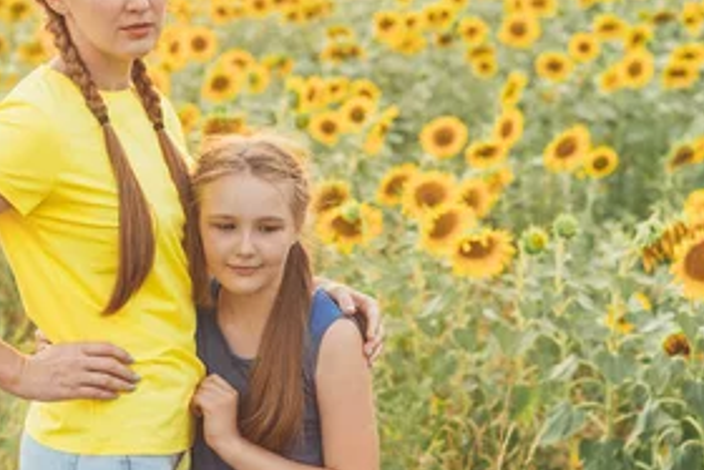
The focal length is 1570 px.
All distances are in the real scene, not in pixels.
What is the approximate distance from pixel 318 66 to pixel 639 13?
4.37 feet

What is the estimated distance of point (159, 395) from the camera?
2122mm

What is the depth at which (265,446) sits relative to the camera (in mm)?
2151

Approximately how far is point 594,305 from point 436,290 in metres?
0.48

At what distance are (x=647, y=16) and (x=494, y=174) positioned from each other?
8.67 ft

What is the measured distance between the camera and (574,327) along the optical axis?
3.09 metres

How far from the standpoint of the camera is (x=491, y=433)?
10.9ft

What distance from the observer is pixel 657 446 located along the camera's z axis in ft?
9.60

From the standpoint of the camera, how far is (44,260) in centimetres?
212

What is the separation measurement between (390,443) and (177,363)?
1.31 m

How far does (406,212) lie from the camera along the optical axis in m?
3.72

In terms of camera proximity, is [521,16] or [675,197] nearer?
[675,197]

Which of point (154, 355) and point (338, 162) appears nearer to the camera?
point (154, 355)

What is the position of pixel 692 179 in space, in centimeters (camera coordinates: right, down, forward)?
(114, -19, 530)

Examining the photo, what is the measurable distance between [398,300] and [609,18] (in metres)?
2.38

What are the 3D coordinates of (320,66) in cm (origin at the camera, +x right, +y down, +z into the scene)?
(-12, -65, 604)

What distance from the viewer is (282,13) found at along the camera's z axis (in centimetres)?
636

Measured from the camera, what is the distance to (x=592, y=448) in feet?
9.52

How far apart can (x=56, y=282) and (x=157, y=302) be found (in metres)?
0.14

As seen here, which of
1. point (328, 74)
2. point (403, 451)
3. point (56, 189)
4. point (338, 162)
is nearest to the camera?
point (56, 189)

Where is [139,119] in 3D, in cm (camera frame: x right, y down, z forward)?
(-30, -16, 220)

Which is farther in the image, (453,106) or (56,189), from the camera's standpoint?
(453,106)

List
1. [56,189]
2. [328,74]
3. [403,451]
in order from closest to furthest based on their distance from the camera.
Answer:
1. [56,189]
2. [403,451]
3. [328,74]
